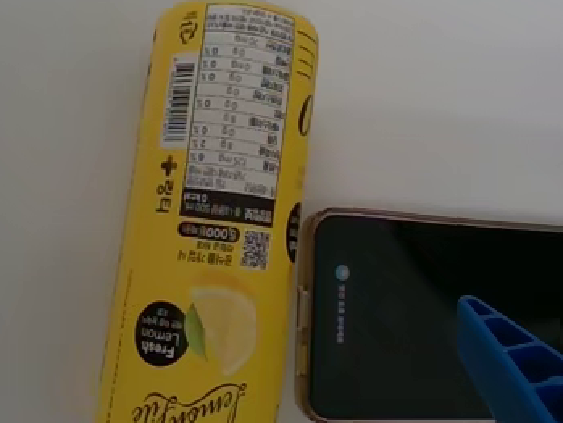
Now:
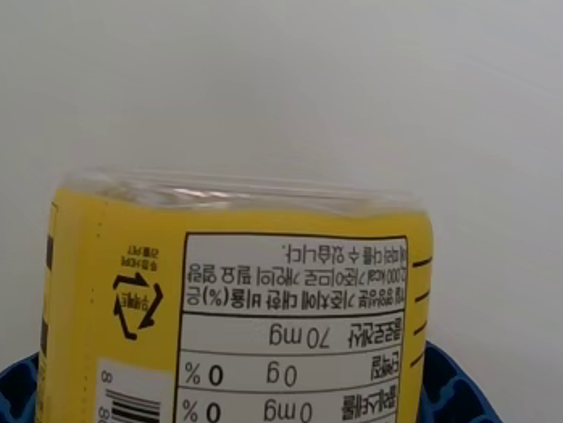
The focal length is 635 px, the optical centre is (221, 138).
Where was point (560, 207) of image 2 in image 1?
[527, 31]
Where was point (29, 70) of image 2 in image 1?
out of view
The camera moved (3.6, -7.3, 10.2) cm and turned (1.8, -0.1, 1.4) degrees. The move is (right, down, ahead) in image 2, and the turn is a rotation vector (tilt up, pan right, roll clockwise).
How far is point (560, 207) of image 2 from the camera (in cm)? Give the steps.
Same point in image 1: (527, 31)
Lens distortion: small
Without the rotation = (527, 31) rotated by (-1.8, 0.1, -1.4) degrees = (524, 44)
Disparity in y = 44 - 207 = -163 px
Pixels from centre = 44 - 138 = -94 px
Depth = (focal length * move down - pixels from centre * move ahead) / disparity = (635 * (-7.3) - (-94) * 10.2) / (-163) = (-4635.5 - (-958.8)) / (-163) = -3676.7 / (-163) = 22.6 cm
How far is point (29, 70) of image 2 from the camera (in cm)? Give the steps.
Same point in image 1: out of view, so can't triangulate
Depth by eye ≈ 18.7 cm
